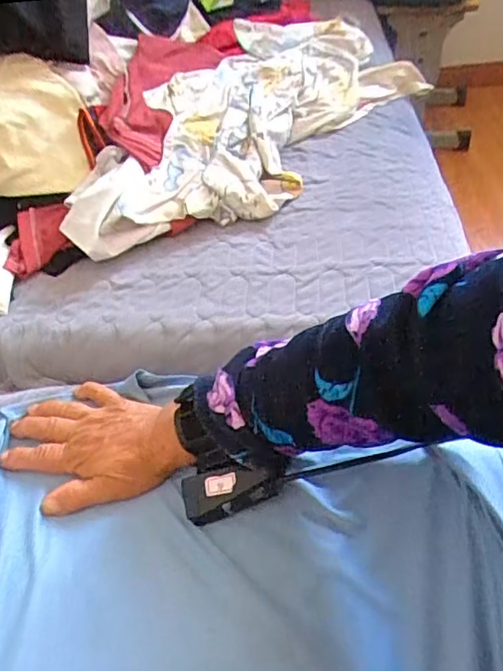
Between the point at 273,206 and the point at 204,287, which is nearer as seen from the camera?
the point at 204,287

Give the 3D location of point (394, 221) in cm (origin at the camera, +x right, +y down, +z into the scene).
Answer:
(16.9, -13.4, 65.7)

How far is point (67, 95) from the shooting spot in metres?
0.700

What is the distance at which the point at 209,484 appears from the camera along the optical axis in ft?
1.330

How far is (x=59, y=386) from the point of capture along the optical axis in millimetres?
542

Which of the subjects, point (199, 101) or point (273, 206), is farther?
point (199, 101)

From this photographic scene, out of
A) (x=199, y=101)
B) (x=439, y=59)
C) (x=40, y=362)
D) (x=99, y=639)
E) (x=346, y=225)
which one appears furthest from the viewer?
(x=439, y=59)

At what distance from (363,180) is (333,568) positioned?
1.650ft

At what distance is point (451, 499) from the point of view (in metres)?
0.400

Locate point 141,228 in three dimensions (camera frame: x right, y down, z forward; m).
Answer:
(-0.128, -0.124, 0.641)

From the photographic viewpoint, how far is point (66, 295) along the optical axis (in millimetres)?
603

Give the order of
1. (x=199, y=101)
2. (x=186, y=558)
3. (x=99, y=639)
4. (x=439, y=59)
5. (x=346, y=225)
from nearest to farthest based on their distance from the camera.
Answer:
(x=99, y=639) → (x=186, y=558) → (x=346, y=225) → (x=199, y=101) → (x=439, y=59)

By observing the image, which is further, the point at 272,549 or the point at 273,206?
the point at 273,206

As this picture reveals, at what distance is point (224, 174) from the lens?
69.7 centimetres

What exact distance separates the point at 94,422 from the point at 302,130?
0.571 metres

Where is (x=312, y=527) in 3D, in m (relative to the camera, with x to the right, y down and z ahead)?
(0.045, 0.141, 0.409)

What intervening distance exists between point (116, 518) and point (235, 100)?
2.082 feet

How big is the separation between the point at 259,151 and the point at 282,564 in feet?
1.813

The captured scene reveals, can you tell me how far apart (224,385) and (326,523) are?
13.1 cm

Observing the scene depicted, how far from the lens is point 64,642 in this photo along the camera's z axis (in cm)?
34.7

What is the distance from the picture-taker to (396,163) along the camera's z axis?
2.492ft

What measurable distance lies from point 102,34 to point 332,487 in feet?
2.381

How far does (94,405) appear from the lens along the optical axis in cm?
51.3
